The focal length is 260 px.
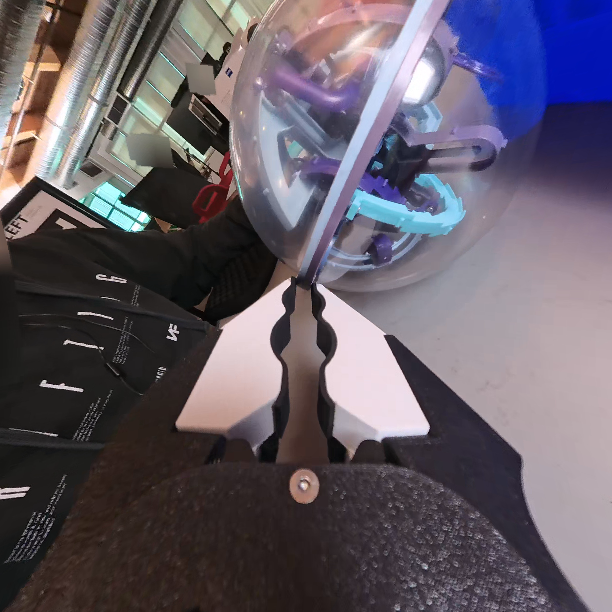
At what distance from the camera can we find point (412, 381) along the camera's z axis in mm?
76

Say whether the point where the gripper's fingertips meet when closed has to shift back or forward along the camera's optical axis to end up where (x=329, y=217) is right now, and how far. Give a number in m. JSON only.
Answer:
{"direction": "back", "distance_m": 0.056}

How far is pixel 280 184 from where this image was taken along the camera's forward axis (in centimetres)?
10.5

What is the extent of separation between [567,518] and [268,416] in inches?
4.38

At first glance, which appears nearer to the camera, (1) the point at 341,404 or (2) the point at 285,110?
(1) the point at 341,404

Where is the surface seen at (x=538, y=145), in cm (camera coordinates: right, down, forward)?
(15.3, -10.5, 16.9)

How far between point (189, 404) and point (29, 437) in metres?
0.271

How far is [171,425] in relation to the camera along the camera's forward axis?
64 mm

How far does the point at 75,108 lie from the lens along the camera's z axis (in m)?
4.515

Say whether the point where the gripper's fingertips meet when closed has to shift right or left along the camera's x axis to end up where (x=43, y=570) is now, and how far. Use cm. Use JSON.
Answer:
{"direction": "left", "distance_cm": 4.4}

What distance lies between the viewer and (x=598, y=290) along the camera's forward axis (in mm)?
113

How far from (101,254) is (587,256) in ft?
1.726

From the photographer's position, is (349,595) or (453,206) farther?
(453,206)

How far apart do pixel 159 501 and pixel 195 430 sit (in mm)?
17

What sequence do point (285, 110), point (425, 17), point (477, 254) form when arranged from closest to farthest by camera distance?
point (425, 17)
point (285, 110)
point (477, 254)

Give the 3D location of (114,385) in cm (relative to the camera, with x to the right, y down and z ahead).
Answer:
(-20.9, 8.7, 28.0)

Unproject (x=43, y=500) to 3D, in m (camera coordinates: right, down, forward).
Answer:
(-0.217, 0.161, 0.212)

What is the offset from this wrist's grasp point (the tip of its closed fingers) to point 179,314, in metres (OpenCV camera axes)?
(-0.193, 0.027, 0.239)

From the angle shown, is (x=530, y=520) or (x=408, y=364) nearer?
(x=530, y=520)

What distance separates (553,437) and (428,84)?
0.136 m

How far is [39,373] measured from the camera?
0.250 metres

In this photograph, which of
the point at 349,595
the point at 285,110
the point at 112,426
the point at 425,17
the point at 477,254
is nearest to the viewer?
the point at 349,595

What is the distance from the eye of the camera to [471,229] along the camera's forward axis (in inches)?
4.64

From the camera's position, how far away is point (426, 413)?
0.220 ft

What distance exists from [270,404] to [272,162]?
0.298ft

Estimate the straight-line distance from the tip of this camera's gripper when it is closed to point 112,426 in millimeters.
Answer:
264

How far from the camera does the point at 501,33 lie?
0.268 ft
